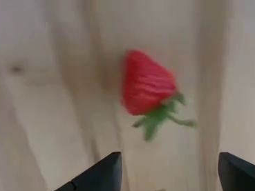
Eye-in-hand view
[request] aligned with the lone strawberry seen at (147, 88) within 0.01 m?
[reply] No.
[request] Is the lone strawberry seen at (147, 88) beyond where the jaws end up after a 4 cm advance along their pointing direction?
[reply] No.
